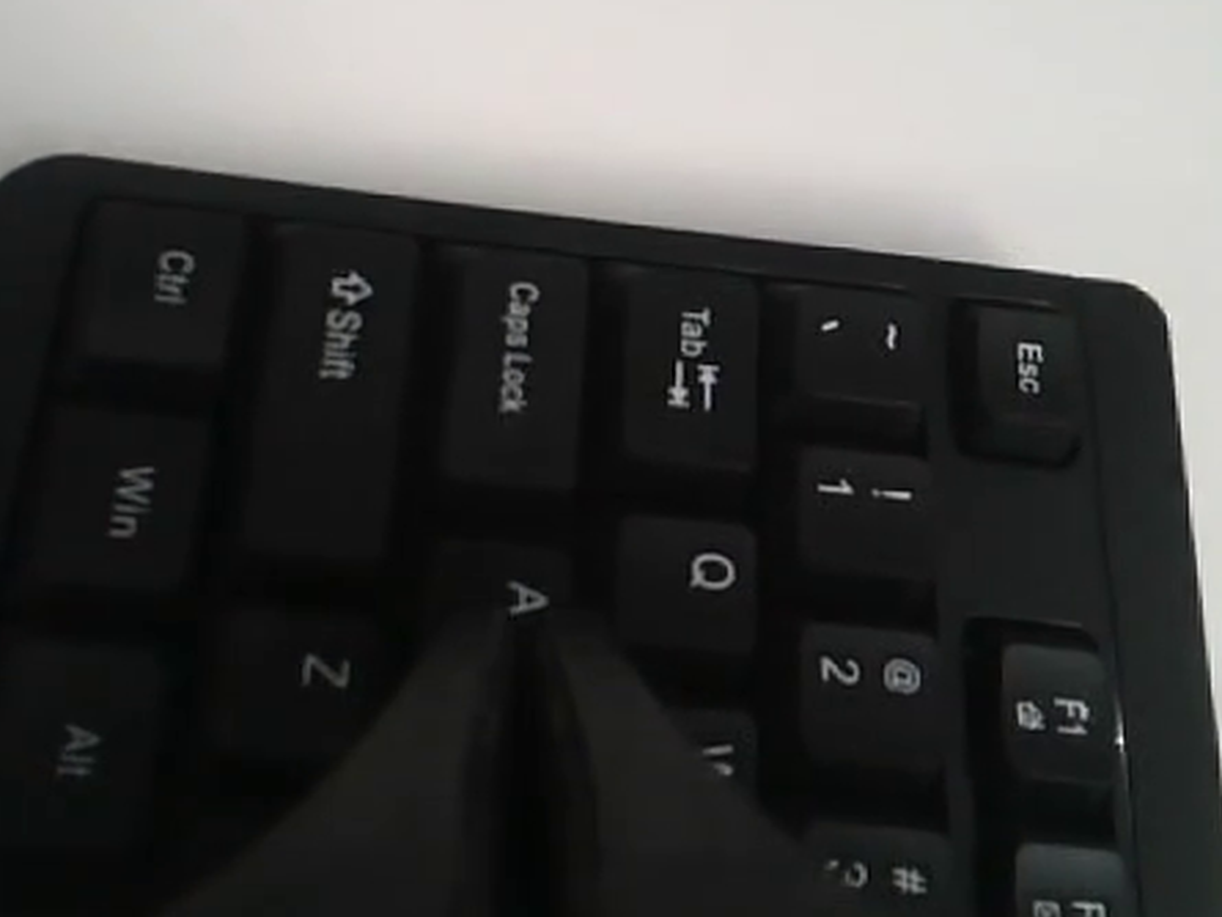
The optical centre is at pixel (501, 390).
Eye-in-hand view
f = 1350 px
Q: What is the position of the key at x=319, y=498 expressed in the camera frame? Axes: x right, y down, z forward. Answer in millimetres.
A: (-19, 11, 137)
